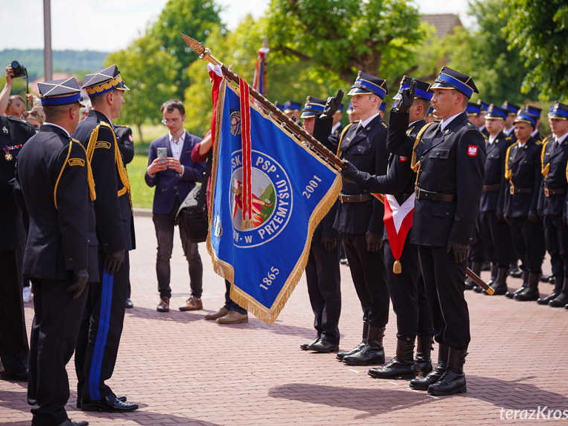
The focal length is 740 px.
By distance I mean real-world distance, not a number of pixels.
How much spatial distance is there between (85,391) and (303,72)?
39959 millimetres

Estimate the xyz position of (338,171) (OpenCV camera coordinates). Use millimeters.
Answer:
(481, -364, 6492)

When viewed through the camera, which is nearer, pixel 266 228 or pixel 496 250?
pixel 266 228

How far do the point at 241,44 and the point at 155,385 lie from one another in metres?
28.2

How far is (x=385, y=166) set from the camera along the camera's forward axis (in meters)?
6.77

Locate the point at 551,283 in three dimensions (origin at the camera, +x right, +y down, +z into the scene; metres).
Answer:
(4.24, 1.12, 11.70)

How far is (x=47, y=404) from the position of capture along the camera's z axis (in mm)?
4840

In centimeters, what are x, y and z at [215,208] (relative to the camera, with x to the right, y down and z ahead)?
(-59, -4, 635)

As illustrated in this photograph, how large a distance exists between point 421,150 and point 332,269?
1.80m

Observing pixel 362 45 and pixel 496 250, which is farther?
pixel 362 45

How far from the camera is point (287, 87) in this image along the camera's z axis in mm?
43906

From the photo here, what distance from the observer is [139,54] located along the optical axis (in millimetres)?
70391

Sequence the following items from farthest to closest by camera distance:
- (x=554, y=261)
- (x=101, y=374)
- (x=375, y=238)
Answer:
(x=554, y=261) → (x=375, y=238) → (x=101, y=374)

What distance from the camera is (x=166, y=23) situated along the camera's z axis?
254ft

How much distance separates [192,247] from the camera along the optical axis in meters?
9.31

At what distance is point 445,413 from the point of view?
5.45 meters

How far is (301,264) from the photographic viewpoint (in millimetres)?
6362

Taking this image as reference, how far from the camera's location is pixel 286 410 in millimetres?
5531

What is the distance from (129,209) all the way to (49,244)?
94 cm

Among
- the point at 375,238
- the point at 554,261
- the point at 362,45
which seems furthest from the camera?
the point at 362,45

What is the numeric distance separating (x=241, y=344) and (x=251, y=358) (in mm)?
582

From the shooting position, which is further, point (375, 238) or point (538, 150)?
point (538, 150)

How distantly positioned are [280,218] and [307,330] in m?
2.48
